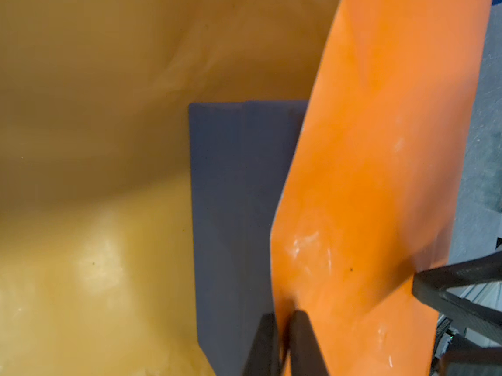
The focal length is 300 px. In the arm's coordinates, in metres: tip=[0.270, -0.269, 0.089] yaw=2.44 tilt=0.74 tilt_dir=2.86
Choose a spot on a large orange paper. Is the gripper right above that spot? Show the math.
Large orange paper: at (393, 11)
Going straight down, the gripper lands at: (181, 248)
Offset right in the image ~ 0.025 m
Offset up in the image ~ 0.091 m
Image right, in the arm's axes = (cos(yaw), sin(yaw)) = (cos(2.44), sin(2.44)) = (-0.764, 0.645)
Image up, in the arm's axes = (-sin(yaw), cos(yaw)) = (-0.645, -0.764)
Move = offset right * image right + offset up * image up = 0.025 * (-0.764, 0.645) + 0.091 * (-0.645, -0.764) = (-0.078, -0.053) m
Target = tip + move = (0.270, -0.269) + (-0.078, -0.053) = (0.192, -0.322) m
Distance to move = sqrt((-0.078)**2 + (-0.053)**2) = 0.094 m
Lined up (within 0.02 m)? 0.094 >= 0.02, so no
